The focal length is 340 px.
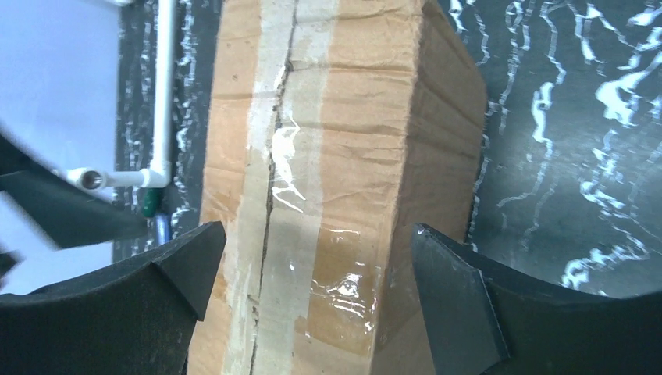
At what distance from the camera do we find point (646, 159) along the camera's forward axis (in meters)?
0.263

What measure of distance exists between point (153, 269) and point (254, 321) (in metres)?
0.106

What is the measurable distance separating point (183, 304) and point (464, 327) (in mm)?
87

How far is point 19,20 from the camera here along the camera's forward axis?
0.640 metres

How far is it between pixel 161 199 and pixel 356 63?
0.603 metres

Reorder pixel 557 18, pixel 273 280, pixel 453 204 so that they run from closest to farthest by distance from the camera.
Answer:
pixel 273 280 < pixel 453 204 < pixel 557 18

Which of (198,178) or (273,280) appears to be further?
(198,178)

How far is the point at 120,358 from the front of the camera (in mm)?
78

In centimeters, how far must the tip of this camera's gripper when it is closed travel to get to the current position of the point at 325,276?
3.0

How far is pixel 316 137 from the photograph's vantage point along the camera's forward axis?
0.550ft

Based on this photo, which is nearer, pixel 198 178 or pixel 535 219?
pixel 535 219

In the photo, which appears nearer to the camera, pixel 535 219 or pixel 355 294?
pixel 355 294

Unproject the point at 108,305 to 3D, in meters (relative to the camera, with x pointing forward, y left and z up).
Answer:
(0.074, 0.049, -0.025)

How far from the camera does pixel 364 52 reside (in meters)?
0.155

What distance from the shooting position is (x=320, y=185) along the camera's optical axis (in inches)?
6.59

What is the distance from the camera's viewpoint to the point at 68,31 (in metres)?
0.703

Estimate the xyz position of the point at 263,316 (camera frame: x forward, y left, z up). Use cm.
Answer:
(18.3, 3.7, -6.8)

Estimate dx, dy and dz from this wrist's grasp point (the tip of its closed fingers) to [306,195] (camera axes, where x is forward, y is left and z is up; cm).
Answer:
(2.2, 0.5, 1.5)

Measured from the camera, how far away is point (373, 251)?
15.5 cm

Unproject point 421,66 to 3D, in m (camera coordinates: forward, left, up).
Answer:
(0.150, -0.040, 0.056)

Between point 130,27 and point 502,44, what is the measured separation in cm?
72.8

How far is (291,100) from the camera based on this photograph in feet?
0.573

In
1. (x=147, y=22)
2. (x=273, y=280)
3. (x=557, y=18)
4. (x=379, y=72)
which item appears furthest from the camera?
(x=147, y=22)

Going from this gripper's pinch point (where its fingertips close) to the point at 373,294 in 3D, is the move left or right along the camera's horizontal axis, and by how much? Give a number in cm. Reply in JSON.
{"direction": "right", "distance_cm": 2.7}

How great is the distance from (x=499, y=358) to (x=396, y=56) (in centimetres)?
12.2

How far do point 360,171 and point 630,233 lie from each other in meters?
0.258

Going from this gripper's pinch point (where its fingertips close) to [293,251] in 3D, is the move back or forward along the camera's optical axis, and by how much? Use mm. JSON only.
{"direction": "forward", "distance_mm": 25}
